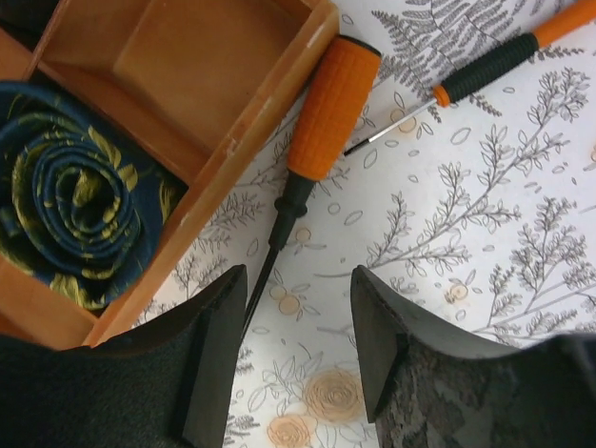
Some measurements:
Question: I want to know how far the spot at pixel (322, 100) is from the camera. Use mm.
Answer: 167 mm.

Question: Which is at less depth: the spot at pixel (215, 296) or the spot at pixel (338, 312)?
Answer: The spot at pixel (215, 296).

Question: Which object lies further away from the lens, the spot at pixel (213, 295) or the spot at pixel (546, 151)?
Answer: The spot at pixel (546, 151).

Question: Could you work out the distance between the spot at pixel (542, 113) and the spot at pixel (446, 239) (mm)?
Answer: 75 mm.

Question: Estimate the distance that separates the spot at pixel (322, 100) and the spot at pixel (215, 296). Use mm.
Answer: 103 mm.

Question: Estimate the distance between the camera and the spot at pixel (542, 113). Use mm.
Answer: 177 mm.

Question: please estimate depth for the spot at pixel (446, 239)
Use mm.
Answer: 195 mm.

